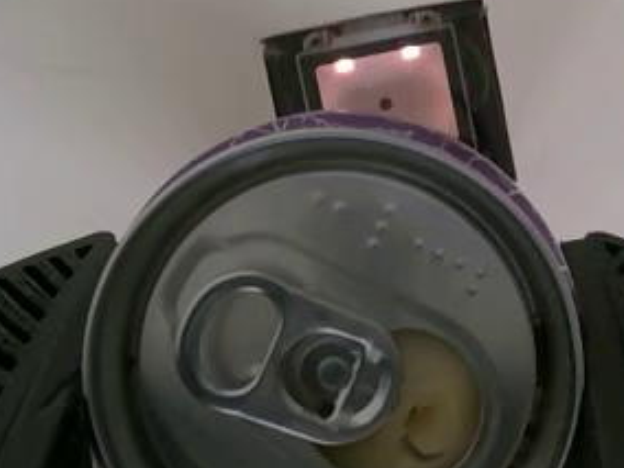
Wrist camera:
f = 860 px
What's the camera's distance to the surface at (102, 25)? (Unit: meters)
0.275
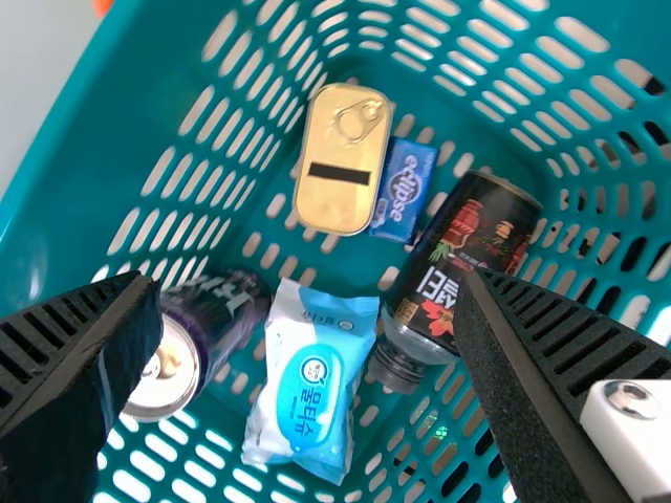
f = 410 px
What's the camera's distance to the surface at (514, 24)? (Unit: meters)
0.204
